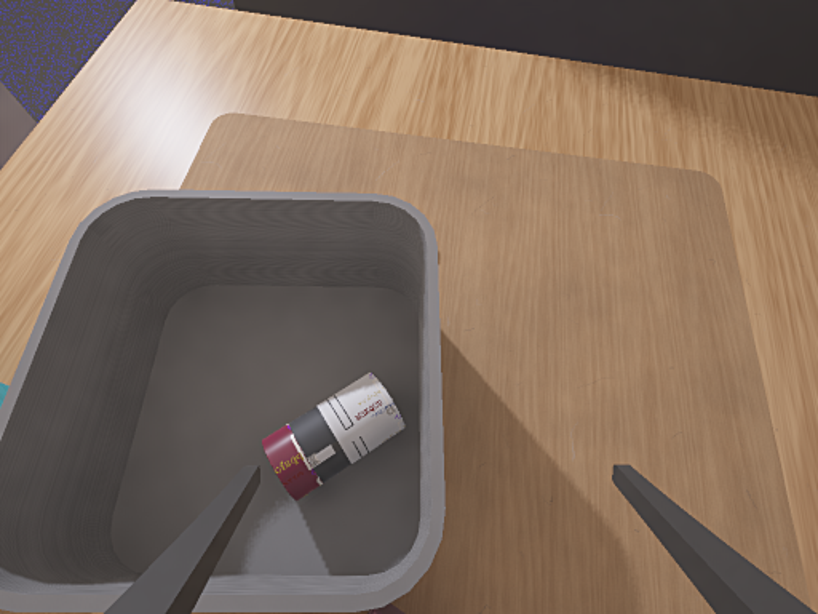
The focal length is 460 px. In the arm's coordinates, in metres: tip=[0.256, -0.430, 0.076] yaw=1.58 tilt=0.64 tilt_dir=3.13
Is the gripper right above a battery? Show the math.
Battery: pixel (333, 435)
Going straight down, the gripper lands at: (420, 499)
Offset right in the picture ≈ -0.041 m
Offset up in the picture ≈ 0.025 m
Picture right, in the arm's axes = (cos(yaw), sin(yaw)) = (cos(1.58), sin(1.58)) = (-0.009, 1.000)
Picture up, in the arm's axes = (-sin(yaw), cos(yaw)) = (-1.000, -0.009)
Move = offset right × picture right + offset up × picture up = -0.041 × (-0.009, 1.000) + 0.025 × (-1.000, -0.009) = (-0.025, -0.041) m
New position = tip + move = (0.256, -0.430) + (-0.025, -0.041) = (0.231, -0.471) m
Length of the move = √((-0.025)² + (-0.041)²) = 0.048 m
Lined up (within 0.02 m)? 0.048 ≥ 0.02, so no
